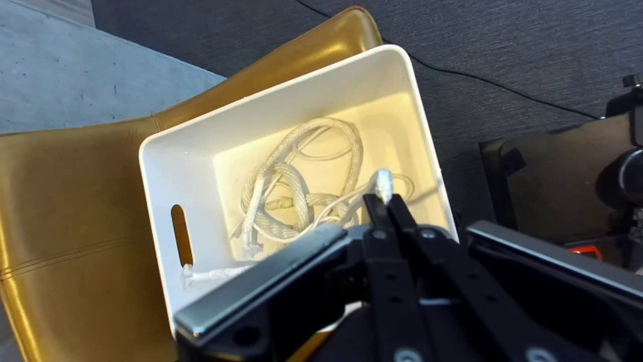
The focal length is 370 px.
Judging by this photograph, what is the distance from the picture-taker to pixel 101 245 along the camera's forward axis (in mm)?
528

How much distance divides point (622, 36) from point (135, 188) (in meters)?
1.225

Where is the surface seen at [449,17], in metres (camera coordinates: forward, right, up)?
(1.123, 0.393, 0.498)

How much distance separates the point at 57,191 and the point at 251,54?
939mm

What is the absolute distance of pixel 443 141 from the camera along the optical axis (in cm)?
116.4

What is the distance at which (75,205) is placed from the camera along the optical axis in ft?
1.682

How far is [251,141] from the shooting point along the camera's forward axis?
617 millimetres

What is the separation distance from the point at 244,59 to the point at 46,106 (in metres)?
0.742

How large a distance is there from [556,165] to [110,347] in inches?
25.02

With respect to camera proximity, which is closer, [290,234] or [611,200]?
[611,200]

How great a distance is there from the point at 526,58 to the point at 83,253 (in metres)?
1.165

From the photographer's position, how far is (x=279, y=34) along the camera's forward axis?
127.5 centimetres

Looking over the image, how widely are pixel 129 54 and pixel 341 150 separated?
2.107ft

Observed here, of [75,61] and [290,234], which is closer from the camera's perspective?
[290,234]

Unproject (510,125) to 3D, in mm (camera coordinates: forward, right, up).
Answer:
(1087, 560, 165)

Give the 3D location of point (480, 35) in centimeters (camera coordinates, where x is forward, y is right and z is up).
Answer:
(109.9, 47.8, 43.3)

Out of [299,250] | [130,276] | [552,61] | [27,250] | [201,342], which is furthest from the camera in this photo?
[552,61]

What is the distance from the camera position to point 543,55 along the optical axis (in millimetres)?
1046

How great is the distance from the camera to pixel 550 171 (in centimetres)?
48.9

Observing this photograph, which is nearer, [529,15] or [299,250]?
[299,250]

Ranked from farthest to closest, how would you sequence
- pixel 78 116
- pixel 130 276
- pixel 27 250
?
pixel 78 116 > pixel 130 276 > pixel 27 250

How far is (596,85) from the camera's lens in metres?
1.004

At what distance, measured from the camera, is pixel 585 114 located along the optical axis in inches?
40.02
